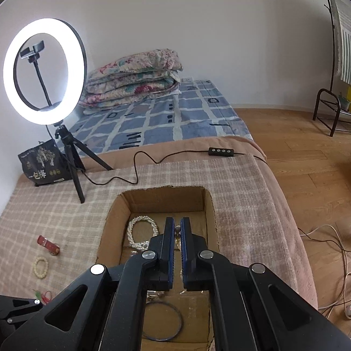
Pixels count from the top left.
(1) How far does the black bag located at 42,164 lie from the point of view of this shot? Measure in millimeters.
Solution: Approximately 419 mm.
(2) What's the distance to the remote located at 221,152 from the camera position? Measure in millimeters.
Solution: Approximately 421 mm.
(3) camera distance: the spot at 130,92 less than the tripod located at 68,147?
Solution: No.
(4) Could you check which is nearer to the camera, the spot at 140,183 or the box located at 116,213?
Solution: The box located at 116,213.
